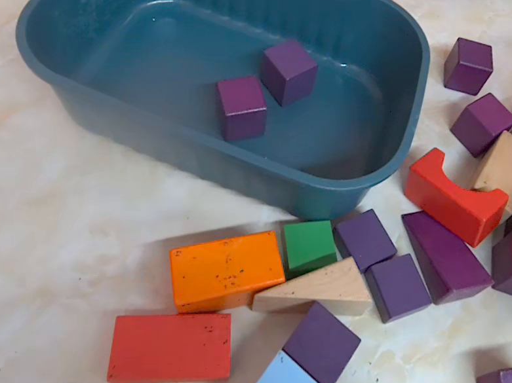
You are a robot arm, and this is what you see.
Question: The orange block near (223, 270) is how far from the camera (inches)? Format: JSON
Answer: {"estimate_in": 9.3}

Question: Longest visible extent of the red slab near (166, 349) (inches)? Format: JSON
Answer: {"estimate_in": 2.3}

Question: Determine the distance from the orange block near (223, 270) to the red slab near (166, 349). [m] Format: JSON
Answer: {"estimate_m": 0.046}

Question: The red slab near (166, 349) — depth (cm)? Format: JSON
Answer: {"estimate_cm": 22.5}

